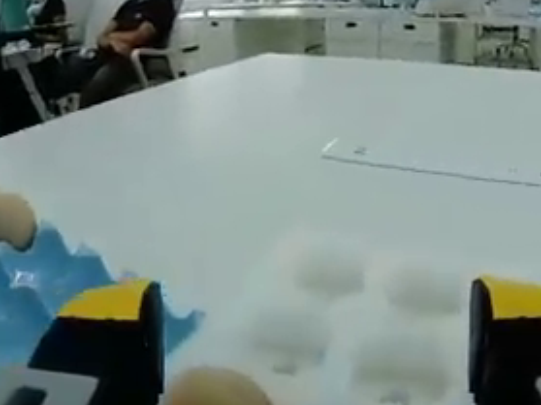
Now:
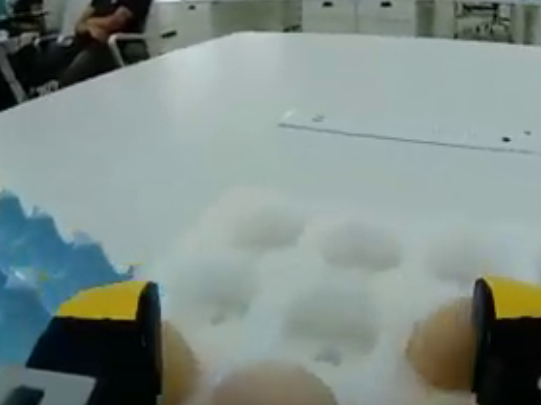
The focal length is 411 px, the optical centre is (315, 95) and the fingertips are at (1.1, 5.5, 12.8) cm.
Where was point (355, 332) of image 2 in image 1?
[424, 375]
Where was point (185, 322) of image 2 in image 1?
[251, 367]
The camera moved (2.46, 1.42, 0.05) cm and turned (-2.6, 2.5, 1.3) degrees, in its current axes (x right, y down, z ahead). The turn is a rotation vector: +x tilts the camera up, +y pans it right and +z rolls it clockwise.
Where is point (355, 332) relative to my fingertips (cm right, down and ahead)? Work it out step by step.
Match in image 1: (424, 375)
Lens distortion: too large to triangulate
Depth by eye ≈ 13.9 cm
Right of the camera ≈ 1.5 cm
Down from the camera ≈ 9.1 cm
Offset = (right, down, depth) − fingertips = (1.5, 9.1, 13.9) − (1.1, 5.5, 12.8) = (0.4, 3.6, 1.1) cm
Would closing now pinch that exact spot? no
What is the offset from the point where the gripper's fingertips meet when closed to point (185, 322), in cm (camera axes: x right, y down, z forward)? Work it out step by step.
Match in image 1: (251, 367)
Lens distortion: too large to triangulate
Depth by eye ≈ 14.2 cm
Right of the camera ≈ -5.3 cm
Down from the camera ≈ 9.2 cm
Offset = (right, down, depth) − fingertips = (-5.3, 9.2, 14.2) − (1.1, 5.5, 12.8) = (-6.4, 3.7, 1.4) cm
Would closing now pinch that exact spot? no
